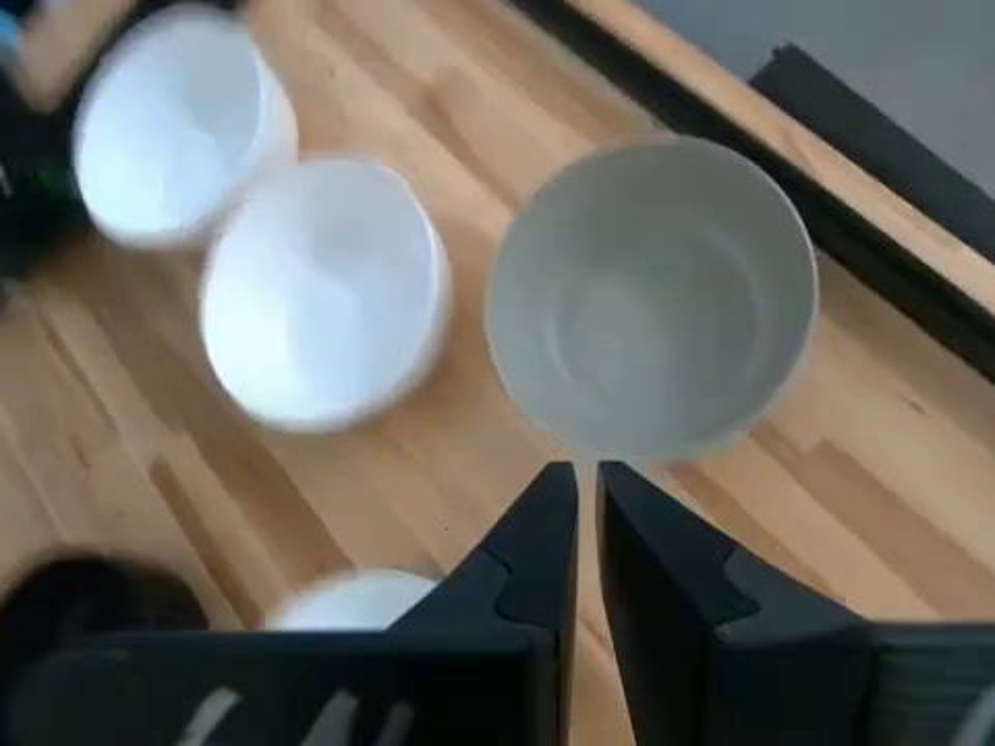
Q: In the real world, how wide is the white bowl seen at (328,270)? [cm]
A: 15.6
Q: How wide should I open the fingers to get around the grey bowl seen at (654,289)? [cm]
A: 16.2
Q: Seen from the camera, which is farther off, the white bowl seen at (328,270) or the grey bowl seen at (654,289)?
A: white bowl
Q: Could you work out the distance between the grey bowl seen at (654,289) and the white bowl seen at (328,270)? [cm]
A: 21.7
